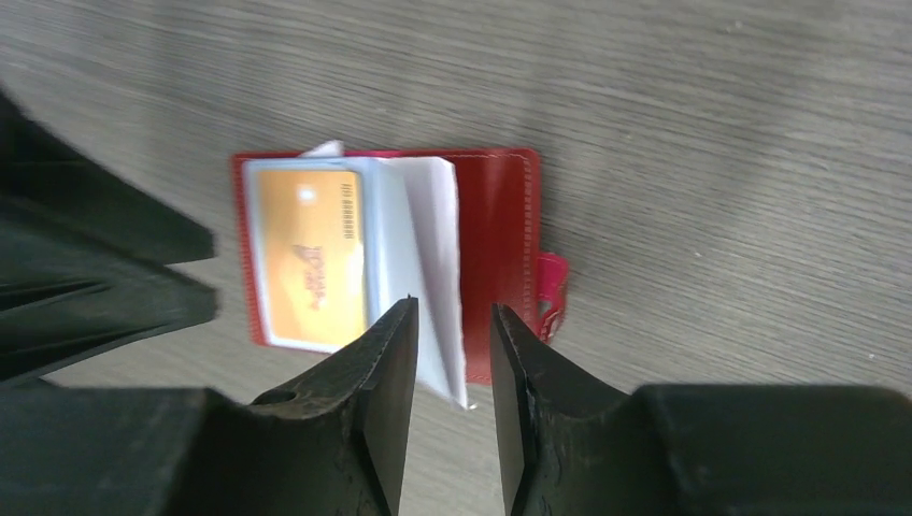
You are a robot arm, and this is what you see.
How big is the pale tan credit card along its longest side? 85 millimetres end to end.
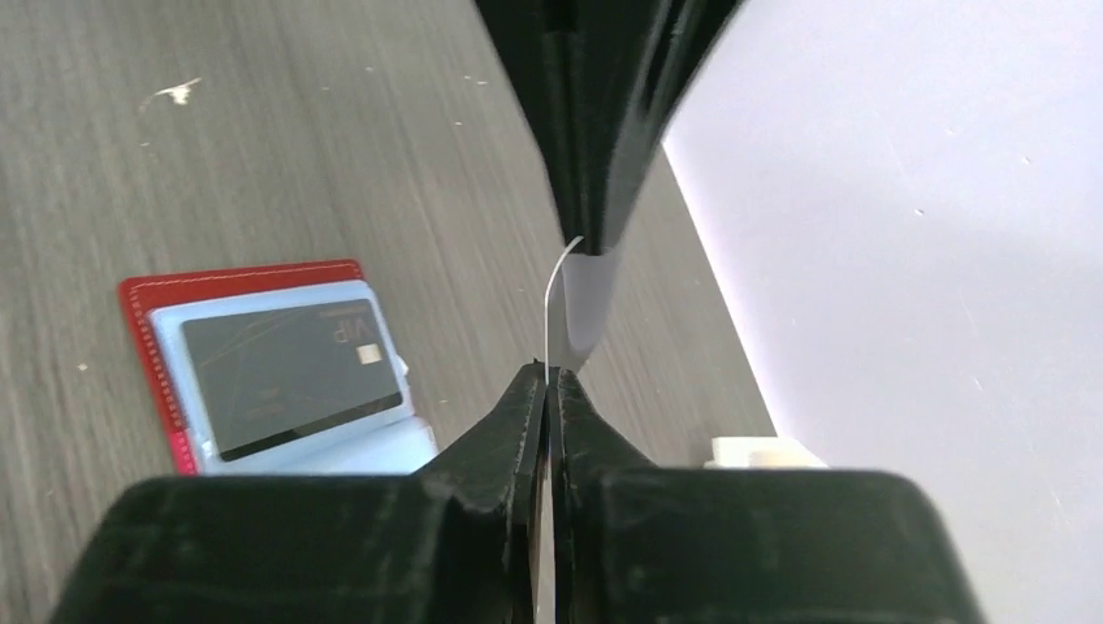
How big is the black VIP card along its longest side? 81 millimetres end to end.
